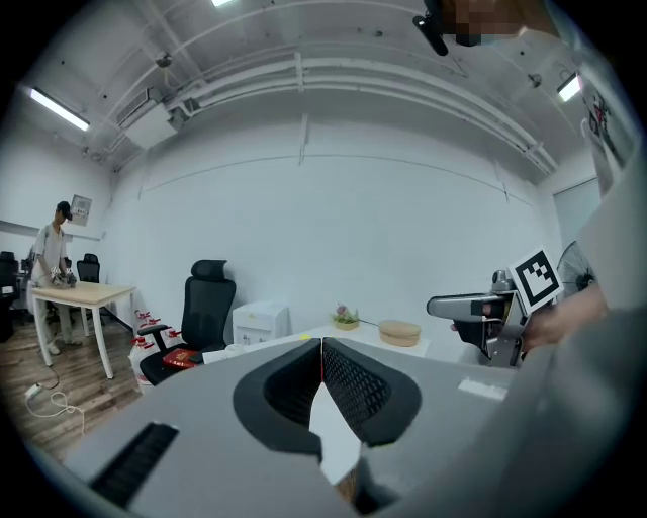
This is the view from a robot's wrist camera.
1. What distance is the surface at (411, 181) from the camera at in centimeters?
I'd estimate 118.6 centimeters.
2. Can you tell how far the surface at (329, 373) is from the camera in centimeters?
Roughly 9.3 centimeters.
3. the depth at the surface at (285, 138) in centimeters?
Roughly 127.1 centimeters.
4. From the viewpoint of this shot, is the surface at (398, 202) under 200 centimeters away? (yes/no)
Yes
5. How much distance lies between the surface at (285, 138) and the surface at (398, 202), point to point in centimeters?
Best guess: 126.4 centimeters.
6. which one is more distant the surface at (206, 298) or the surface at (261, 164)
The surface at (261, 164) is farther.
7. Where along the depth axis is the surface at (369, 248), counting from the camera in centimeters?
Close to 116.0 centimeters.
